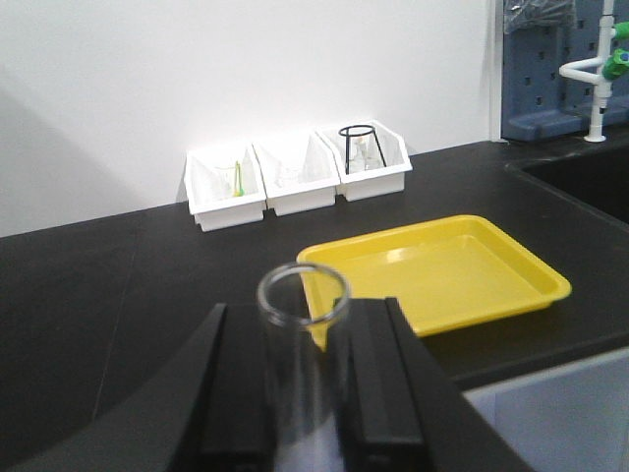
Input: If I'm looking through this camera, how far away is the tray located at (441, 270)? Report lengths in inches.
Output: 29.6 in
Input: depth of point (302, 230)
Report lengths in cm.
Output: 94.3 cm
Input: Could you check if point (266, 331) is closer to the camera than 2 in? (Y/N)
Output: N
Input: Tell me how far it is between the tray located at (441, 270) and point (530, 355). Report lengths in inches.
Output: 7.9 in
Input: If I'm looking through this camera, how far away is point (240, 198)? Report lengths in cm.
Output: 96.8 cm
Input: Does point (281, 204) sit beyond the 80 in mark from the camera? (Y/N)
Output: N
